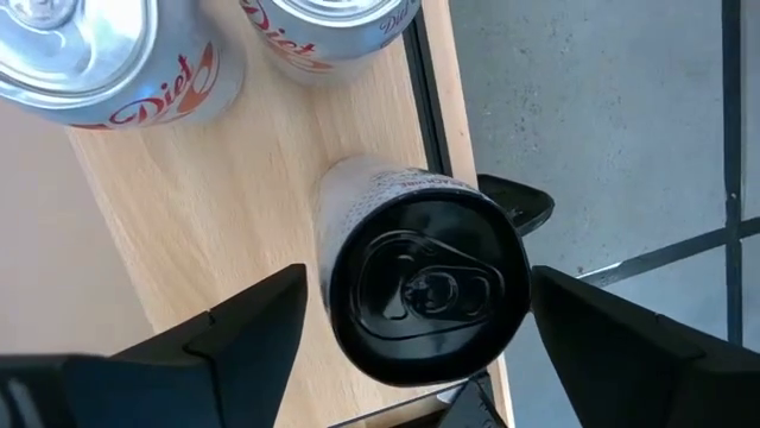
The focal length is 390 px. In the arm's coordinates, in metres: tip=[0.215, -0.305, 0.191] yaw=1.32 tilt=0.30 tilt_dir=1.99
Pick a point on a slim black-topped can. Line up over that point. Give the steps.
Slim black-topped can: at (424, 285)
Going straight down, the gripper lands at: (420, 281)
Offset right in the picture ≈ -0.003 m
Offset up in the picture ≈ 0.003 m
Picture right, in the arm's axes = (cos(yaw), sin(yaw)) = (cos(1.32), sin(1.32)) = (0.248, 0.969)
Picture up, in the arm's axes = (-sin(yaw), cos(yaw)) = (-0.969, 0.248)
Move = offset right · picture right + offset up · picture up = -0.003 · (0.248, 0.969) + 0.003 · (-0.969, 0.248) = (-0.004, -0.002) m
Goal = tip + move = (0.215, -0.305) + (-0.004, -0.002) = (0.211, -0.307) m
Length of the move = √((-0.004)² + (-0.002)²) = 0.004 m
Lined up to begin with (within 0.02 m)? 0.004 < 0.02, so yes
